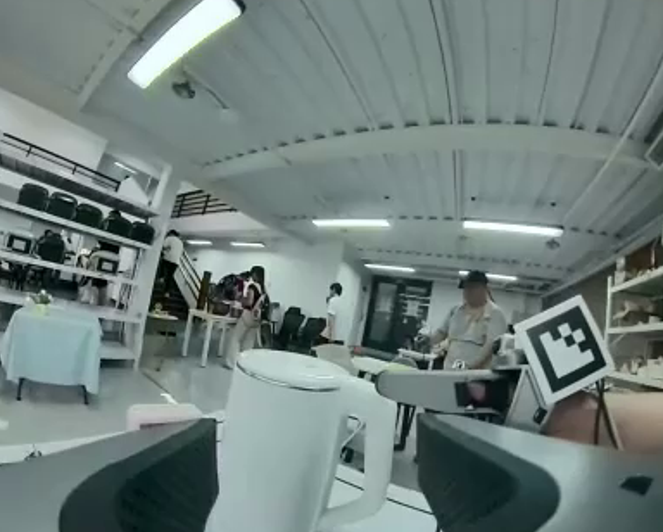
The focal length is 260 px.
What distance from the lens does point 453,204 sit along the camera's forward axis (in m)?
3.378

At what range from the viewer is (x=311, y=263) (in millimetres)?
4864

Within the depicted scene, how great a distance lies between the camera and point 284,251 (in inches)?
198.97

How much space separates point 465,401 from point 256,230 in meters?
4.886

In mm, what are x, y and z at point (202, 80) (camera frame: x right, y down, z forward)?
(-1120, -1693, 1964)

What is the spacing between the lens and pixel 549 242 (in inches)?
107.99

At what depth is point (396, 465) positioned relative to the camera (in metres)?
1.760

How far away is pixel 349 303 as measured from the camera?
484.4cm

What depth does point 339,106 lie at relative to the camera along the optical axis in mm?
2174

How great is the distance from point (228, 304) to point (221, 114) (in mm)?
2542

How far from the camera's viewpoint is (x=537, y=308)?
4.350 meters

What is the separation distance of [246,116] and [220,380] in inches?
117.46

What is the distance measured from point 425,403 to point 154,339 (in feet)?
13.225

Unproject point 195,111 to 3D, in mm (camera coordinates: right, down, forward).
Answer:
(-1399, -1665, 2394)

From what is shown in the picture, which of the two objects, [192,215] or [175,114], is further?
[192,215]

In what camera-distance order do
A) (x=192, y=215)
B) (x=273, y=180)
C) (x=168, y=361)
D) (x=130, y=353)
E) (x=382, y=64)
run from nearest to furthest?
1. (x=382, y=64)
2. (x=130, y=353)
3. (x=168, y=361)
4. (x=273, y=180)
5. (x=192, y=215)

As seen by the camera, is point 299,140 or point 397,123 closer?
point 397,123

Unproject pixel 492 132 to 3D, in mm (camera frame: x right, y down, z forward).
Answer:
(1318, -1129, 1874)

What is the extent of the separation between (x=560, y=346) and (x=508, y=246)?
475.7 centimetres

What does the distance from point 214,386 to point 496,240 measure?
4.599 metres

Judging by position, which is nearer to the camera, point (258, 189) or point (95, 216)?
point (95, 216)

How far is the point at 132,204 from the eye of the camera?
242.9cm

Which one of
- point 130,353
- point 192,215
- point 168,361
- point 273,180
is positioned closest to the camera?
point 130,353
